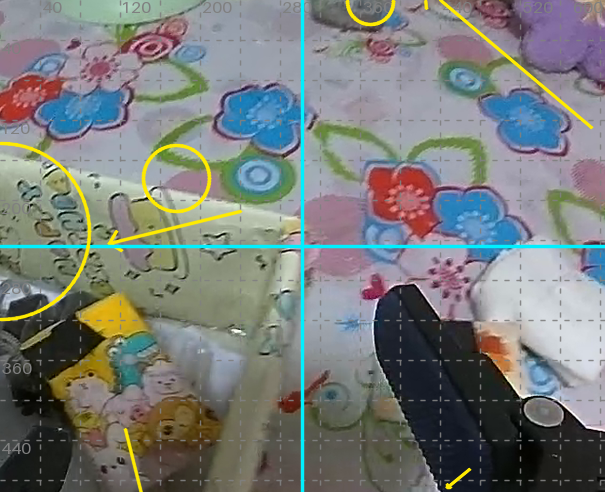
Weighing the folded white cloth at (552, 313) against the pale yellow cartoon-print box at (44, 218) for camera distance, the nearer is the pale yellow cartoon-print box.
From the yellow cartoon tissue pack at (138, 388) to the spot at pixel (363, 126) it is 0.275 m.
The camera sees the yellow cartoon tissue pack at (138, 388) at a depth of 0.208 m.
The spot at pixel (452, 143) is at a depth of 0.418 m.
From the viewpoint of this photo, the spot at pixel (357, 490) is 0.252 m away.
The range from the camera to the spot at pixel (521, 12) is 0.501 m.
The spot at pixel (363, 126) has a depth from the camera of 0.420 m.
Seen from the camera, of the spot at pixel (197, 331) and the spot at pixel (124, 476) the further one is the spot at pixel (197, 331).
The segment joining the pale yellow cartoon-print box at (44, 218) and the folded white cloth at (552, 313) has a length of 0.261 m.
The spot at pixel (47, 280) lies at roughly 0.269 m from the camera.
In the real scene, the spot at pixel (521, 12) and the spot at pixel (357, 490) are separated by 0.451 m, point to point.
